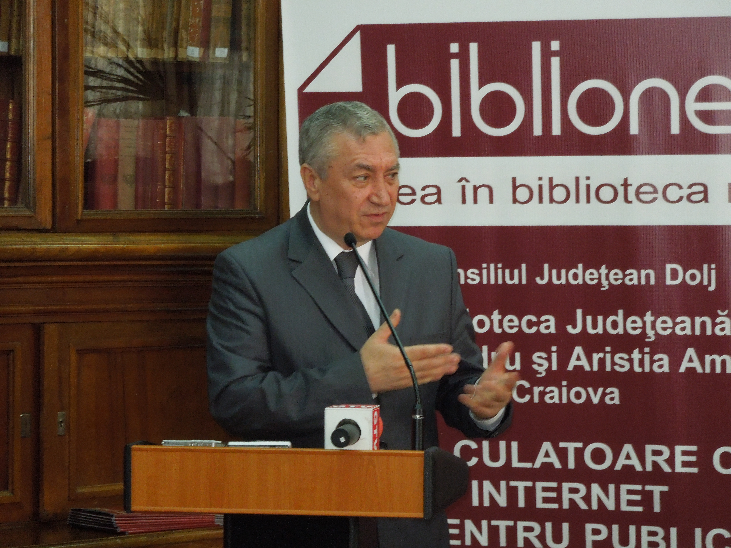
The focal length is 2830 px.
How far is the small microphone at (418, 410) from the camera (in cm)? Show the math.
Opposite edges: (351, 233), (422, 449)
Actual span parallel to the image plane ≈ 36.8 cm
Span in the image = √((422 - 351)² + (449 - 233)²) = 227 px
Depth = focal length · actual span / span in the image = 2830 · 36.8 / 227 = 458.8 cm
